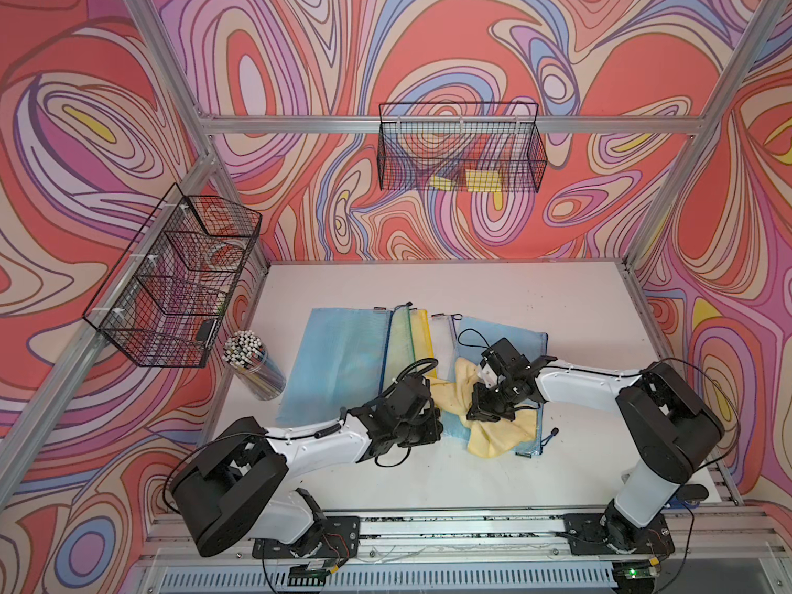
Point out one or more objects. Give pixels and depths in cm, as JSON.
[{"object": "blue document bag", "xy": [340, 357], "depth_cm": 101.3}, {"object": "clear pencil holder cup", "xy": [245, 353], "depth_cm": 80.9}, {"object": "yellow sponge in basket", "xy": [484, 179], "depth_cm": 93.2}]
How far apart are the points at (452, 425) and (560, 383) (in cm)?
34.3
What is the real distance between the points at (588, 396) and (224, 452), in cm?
49.9
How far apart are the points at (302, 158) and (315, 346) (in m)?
0.494
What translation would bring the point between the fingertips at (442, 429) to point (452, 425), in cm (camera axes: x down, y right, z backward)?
-0.2, 2.4, -2.3
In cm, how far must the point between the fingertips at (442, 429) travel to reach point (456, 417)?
5.1
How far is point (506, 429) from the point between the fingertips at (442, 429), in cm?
14.1
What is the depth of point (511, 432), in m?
0.841
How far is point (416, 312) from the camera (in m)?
1.098
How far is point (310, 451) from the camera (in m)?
0.502
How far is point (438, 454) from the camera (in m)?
0.861
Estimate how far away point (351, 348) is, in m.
1.023
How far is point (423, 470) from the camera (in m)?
0.838
